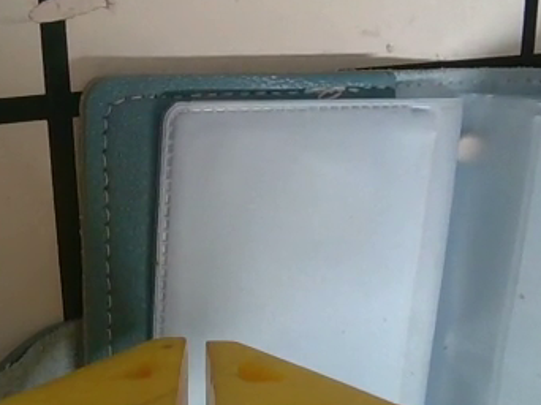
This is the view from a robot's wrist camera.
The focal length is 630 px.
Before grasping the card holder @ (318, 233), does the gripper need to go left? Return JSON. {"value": false}
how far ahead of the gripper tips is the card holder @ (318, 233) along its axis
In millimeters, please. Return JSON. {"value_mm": 25}
